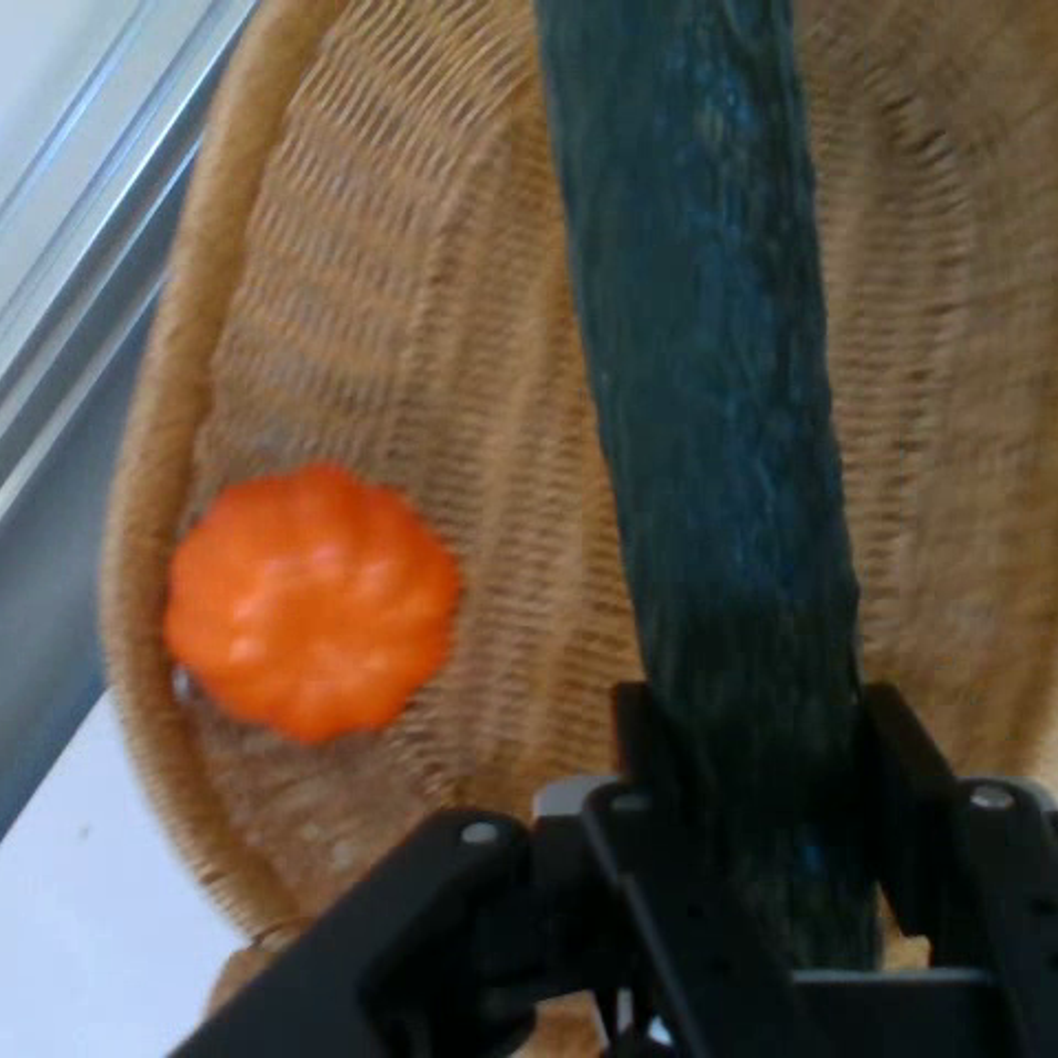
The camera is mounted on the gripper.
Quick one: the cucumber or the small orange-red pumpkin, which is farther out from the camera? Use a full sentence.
Of the small orange-red pumpkin and the cucumber, the one with the larger depth is the small orange-red pumpkin.
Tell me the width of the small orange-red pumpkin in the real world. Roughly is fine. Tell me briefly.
The width of the small orange-red pumpkin is 79 mm.
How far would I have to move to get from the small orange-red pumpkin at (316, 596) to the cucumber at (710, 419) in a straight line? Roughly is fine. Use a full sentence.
The estimated distance from the cucumber to the small orange-red pumpkin is 228 mm.
